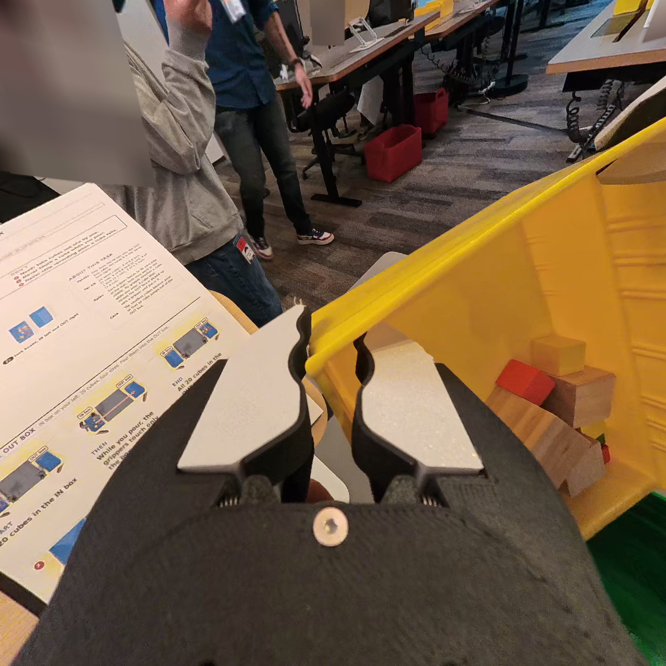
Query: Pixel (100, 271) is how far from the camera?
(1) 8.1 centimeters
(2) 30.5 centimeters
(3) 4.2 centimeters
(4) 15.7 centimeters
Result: 2
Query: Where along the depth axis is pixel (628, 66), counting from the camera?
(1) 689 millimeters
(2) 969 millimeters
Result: 2
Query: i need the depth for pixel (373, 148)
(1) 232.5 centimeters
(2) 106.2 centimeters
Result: 1
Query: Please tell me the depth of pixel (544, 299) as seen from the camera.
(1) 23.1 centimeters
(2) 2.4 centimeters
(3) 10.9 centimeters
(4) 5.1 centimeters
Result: 1
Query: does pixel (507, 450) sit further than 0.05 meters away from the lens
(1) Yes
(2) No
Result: 1
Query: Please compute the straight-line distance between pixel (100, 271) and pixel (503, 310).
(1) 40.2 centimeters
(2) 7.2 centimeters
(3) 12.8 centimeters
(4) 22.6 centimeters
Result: 1
